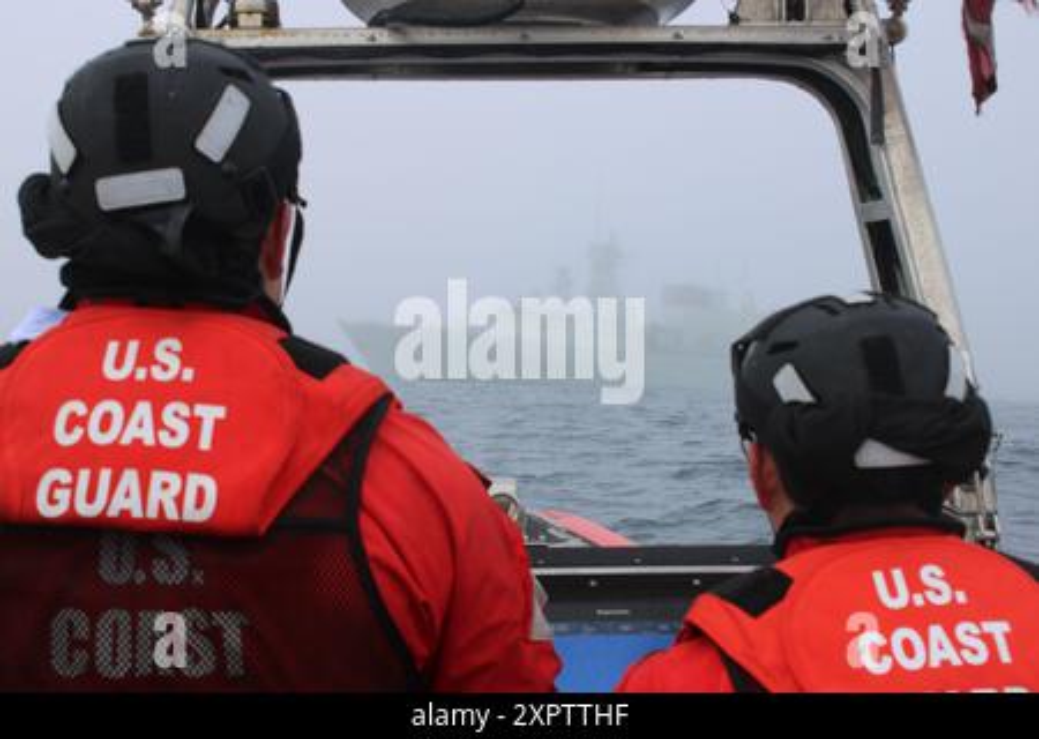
### How far does the white helmet stripe at <141, 190> lie from the point of view of this shot?
1. 0.94 metres
2. 1.81 metres
2.

### Give the depth of the black helmet at <165, 174> relative to the camera.
1. 0.83 metres
2. 1.81 metres
3. 0.38 metres
2.

### Where along the depth axis is the point at <111, 382>, counting from the camera?
1. 0.50 metres
2. 1.77 metres
3. 0.94 metres
2.

### Tell me the distance from the viewpoint to the point at <305, 384>.
1. 1.23 metres
2. 1.80 metres
2.

### what depth is the point at <830, 532> at
1. 3.12 metres
2. 1.93 metres
3. 1.19 metres
4. 5.05 metres
2.

### The point at <797, 578> — depth?
1. 1.23 metres
2. 1.87 metres
2.

